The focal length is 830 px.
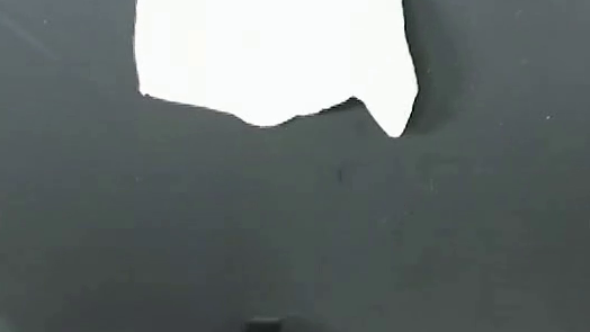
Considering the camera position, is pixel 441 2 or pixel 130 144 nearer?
pixel 441 2

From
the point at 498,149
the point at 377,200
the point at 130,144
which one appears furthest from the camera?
the point at 130,144

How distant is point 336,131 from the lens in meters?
0.579

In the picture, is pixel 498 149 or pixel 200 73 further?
pixel 200 73

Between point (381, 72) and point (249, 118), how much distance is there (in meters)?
0.104

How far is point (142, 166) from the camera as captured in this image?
641 millimetres

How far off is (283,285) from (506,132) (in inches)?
8.39

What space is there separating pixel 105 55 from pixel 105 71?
12 mm

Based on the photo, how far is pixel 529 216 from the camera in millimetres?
554

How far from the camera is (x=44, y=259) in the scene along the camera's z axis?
27.94 inches

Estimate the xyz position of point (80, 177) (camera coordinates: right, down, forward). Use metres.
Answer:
(-0.167, 0.010, 0.665)

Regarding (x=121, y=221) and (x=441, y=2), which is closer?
(x=441, y=2)

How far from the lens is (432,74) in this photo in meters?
0.543

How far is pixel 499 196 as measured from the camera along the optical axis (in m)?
0.556

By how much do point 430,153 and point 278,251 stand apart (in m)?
0.146

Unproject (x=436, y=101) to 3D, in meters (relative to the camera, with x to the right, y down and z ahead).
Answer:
(0.094, -0.042, 0.548)

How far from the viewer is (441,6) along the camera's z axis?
0.525 metres

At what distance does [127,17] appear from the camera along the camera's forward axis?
0.601 m

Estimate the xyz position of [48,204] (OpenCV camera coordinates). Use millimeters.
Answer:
(-198, 32, 685)

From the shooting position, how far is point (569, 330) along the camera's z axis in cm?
57.5

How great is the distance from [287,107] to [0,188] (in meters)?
0.267

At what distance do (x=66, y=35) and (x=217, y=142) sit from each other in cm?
13.1

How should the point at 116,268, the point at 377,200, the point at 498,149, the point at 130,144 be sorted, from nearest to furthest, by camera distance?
the point at 498,149 → the point at 377,200 → the point at 130,144 → the point at 116,268
